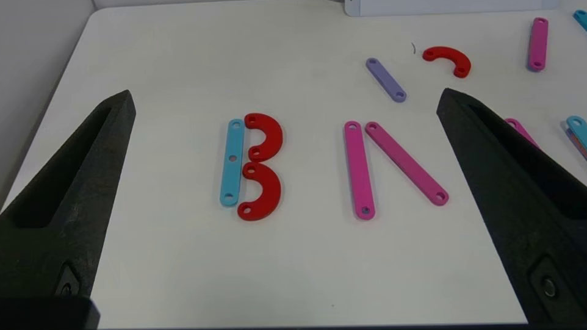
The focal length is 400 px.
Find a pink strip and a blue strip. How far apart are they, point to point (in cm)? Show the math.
Pink strip: at (393, 149), depth ≈ 44.4 cm
Blue strip: at (235, 131), depth ≈ 46.8 cm
Difference across the image ≈ 18.0 cm
Depth difference = 46.8 - 44.4 = 2.4 cm
Distance = sqrt(difference across the image^2 + depth difference^2) = sqrt(18.0^2 + 2.4^2) = 18.2 cm
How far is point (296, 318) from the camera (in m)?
0.342
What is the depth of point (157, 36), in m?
0.629
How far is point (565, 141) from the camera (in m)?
0.441
